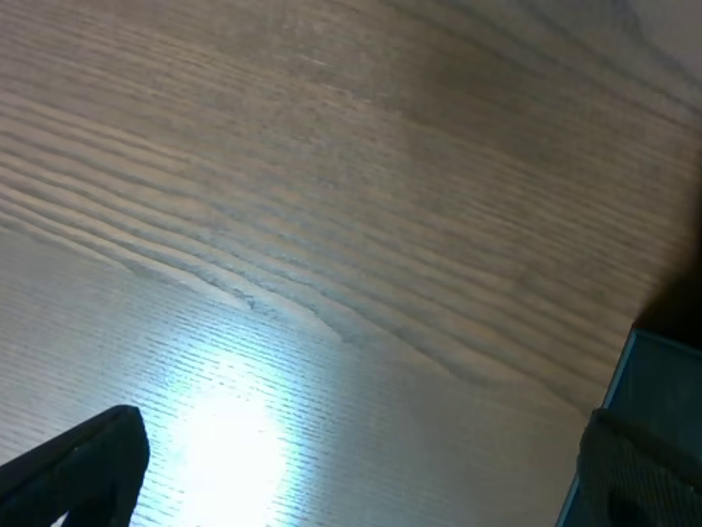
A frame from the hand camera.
Q1. Give me the range from the camera to the spot at (661, 311). Give it in inches.
A1. In this image, the depth of the spot at (661, 311) is roughly 11.6 in.

Q2. How much distance separates the camera from the spot at (91, 281), in inches?
A2. Along the camera's viewing axis, the spot at (91, 281) is 11.7 in out.

Q3. Where along the depth axis is the spot at (149, 495), counting from the camera, in inches?
A3. From the viewpoint of this photo, the spot at (149, 495) is 12.1 in away.

